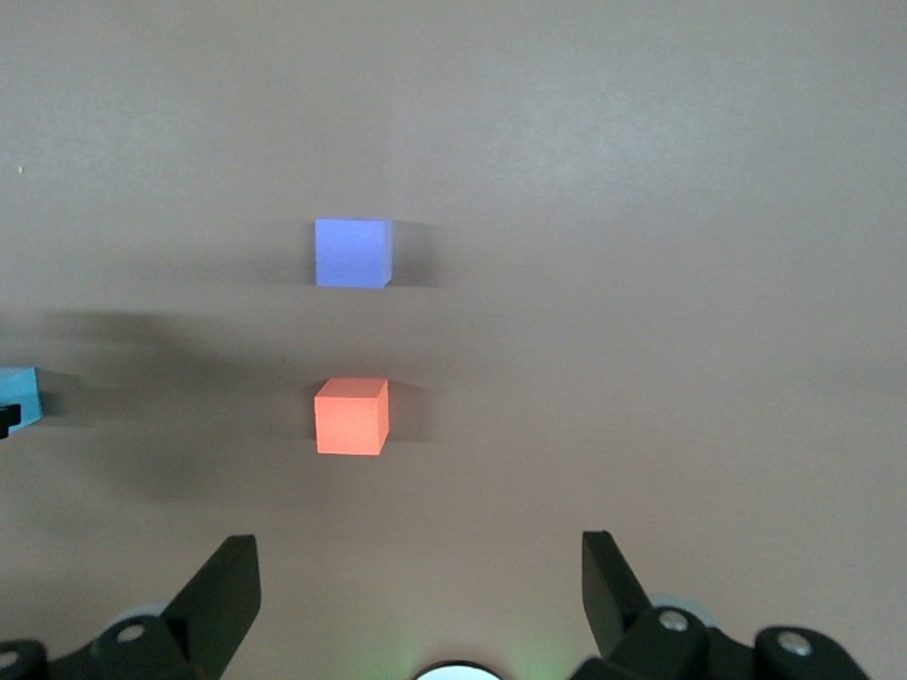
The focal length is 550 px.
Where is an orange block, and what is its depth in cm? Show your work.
Pixel: (352, 414)
Endpoints: (351, 378), (351, 455)
Span in the image = 455 - 378 = 77 px
Physical span ≈ 7.9 cm
Depth = focal length * physical span / span in the image = 550 * 7.9 / 77 = 56.4 cm
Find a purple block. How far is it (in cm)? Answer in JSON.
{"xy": [352, 254], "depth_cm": 48.8}
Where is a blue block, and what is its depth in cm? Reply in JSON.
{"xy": [17, 398], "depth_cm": 57.3}
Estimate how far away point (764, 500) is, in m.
0.601
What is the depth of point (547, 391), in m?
0.580
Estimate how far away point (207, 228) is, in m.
0.552
